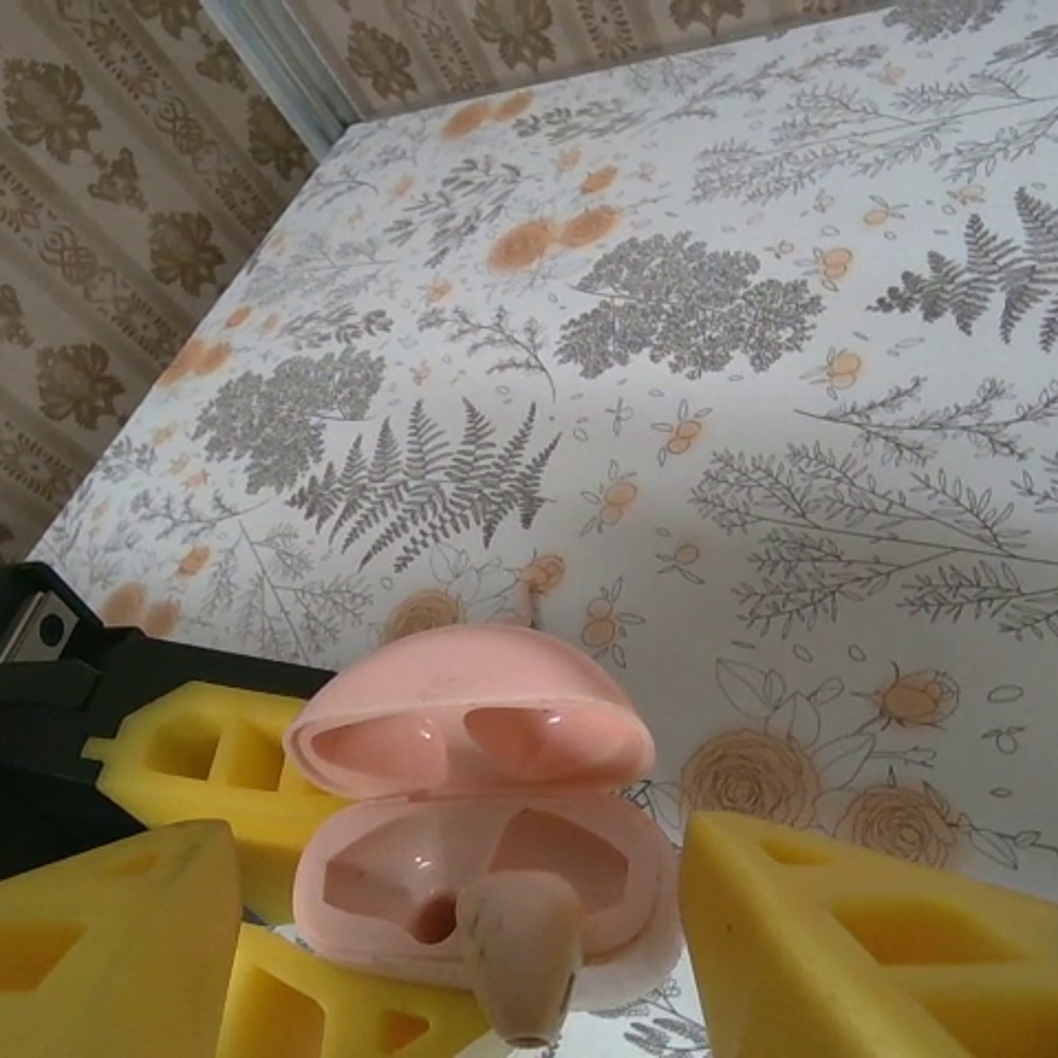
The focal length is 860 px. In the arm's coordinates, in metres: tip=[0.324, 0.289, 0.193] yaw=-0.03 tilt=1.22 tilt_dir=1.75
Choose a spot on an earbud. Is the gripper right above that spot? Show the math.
Earbud: at (521, 937)
Where the gripper would land: (474, 865)
Gap right in the image ≈ 0.005 m
Gap up in the image ≈ -0.010 m
Image right, in the arm's axes = (cos(yaw), sin(yaw)) = (cos(-0.03), sin(-0.03)) = (1.000, -0.030)
Image up, in the arm's axes = (-sin(yaw), cos(yaw)) = (0.030, 1.000)
Move = gap right × image right + gap up × image up = 0.005 × (1.000, -0.030) + (-0.010) × (0.030, 1.000) = (0.005, -0.010) m
Target = tip + move = (0.324, 0.289) + (0.005, -0.010) = (0.329, 0.279) m
Distance to move = √(0.005² + (-0.010)²) = 0.011 m
Lined up (within 0.02 m)? 0.011 < 0.02, so yes
